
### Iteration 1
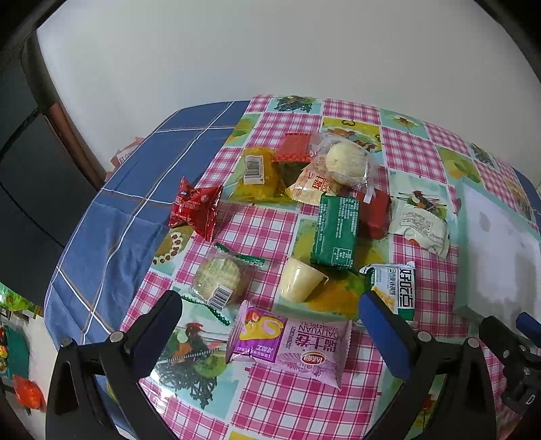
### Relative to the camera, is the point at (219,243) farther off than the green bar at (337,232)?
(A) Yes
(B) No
A

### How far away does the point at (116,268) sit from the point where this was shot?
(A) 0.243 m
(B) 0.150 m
A

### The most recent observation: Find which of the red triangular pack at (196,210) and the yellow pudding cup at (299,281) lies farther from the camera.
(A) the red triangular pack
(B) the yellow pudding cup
A

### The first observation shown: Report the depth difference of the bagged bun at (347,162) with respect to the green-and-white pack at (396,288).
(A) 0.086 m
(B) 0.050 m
B


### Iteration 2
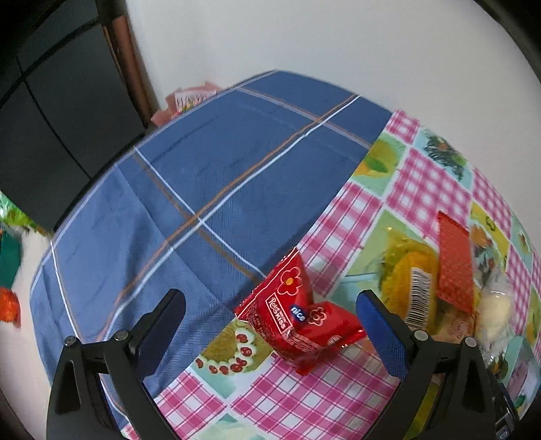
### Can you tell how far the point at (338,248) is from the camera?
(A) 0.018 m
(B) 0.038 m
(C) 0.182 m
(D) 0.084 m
C


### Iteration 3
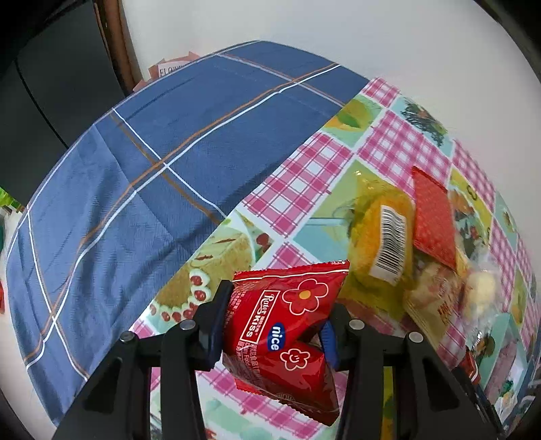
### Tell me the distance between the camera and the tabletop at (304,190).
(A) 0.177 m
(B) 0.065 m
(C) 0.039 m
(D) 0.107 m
A

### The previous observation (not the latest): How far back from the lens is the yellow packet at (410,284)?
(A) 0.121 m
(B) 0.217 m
A

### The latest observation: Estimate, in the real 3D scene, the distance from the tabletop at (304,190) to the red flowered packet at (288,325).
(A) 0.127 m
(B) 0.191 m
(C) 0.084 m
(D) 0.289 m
A


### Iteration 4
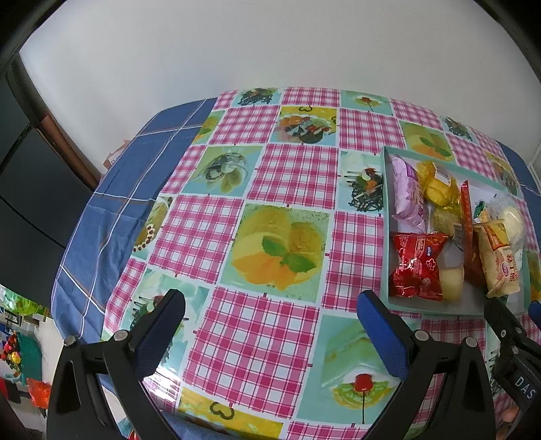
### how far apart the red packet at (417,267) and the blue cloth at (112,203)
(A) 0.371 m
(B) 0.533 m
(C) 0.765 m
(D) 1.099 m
B

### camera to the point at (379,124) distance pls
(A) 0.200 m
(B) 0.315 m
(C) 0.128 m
B

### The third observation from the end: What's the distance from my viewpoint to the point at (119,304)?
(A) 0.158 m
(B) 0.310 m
A

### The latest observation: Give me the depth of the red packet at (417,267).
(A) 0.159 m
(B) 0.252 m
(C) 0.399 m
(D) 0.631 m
A

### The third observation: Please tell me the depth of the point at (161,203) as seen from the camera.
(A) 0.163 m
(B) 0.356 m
A

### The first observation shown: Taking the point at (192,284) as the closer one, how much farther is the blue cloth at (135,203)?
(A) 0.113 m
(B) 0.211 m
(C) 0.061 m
A

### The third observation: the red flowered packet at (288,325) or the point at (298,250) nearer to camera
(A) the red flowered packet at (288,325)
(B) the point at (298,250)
A

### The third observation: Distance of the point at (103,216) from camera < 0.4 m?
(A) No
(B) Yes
B

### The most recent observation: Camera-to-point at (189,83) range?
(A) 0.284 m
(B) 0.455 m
B

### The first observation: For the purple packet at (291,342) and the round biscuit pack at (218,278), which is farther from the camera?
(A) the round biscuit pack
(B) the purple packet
A

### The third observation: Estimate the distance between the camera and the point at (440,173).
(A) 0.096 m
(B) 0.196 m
B

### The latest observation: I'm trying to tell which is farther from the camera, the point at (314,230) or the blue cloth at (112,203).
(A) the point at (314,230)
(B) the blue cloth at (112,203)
B

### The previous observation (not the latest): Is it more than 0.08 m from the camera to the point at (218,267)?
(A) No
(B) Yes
B

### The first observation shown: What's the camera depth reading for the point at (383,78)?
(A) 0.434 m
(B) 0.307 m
B

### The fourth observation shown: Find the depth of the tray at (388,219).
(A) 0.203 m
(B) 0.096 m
A

